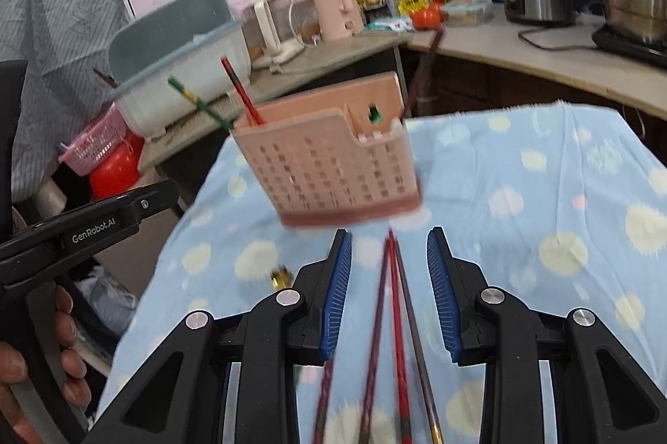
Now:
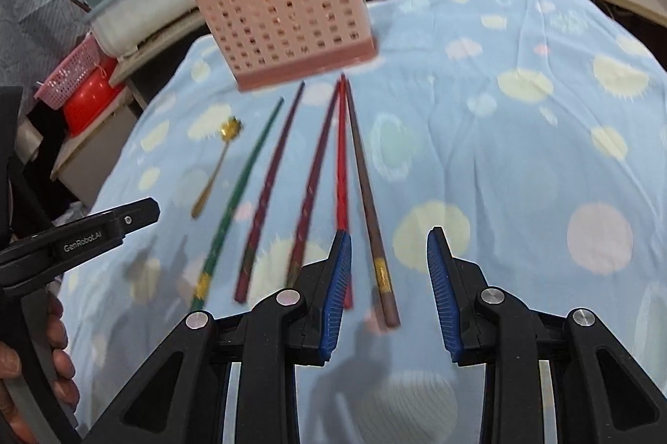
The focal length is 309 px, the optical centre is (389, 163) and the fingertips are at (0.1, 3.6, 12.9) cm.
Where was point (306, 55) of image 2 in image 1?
[352, 205]
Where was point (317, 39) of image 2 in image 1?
[364, 193]
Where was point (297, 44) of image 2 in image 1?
[344, 195]
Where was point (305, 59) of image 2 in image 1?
[351, 209]
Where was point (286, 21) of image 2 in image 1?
[332, 174]
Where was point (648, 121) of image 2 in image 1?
out of view
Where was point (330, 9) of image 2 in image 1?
[377, 166]
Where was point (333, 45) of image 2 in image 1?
[380, 199]
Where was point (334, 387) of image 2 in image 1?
out of view
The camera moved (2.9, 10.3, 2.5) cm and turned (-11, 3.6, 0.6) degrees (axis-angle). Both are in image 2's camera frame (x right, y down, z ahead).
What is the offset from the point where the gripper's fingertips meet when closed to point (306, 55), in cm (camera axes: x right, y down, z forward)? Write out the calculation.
In image 1: (352, 205)
Lens distortion: too large to triangulate
Depth by eye ≈ 32.1 cm
Right of the camera ≈ -9.3 cm
Down from the camera ≈ -12.1 cm
Offset = (right, down, depth) − fingertips = (-9.3, -12.1, 32.1) − (0.1, 3.6, 12.9) = (-9.4, -15.7, 19.2) cm
Between the fingers? no
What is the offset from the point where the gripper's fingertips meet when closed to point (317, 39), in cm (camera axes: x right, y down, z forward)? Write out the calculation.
In image 1: (364, 193)
Lens distortion: too large to triangulate
Depth by eye ≈ 30.9 cm
Right of the camera ≈ -7.8 cm
Down from the camera ≈ -13.4 cm
Offset = (right, down, depth) − fingertips = (-7.8, -13.4, 30.9) − (0.1, 3.6, 12.9) = (-7.9, -17.0, 18.0) cm
Between the fingers? no
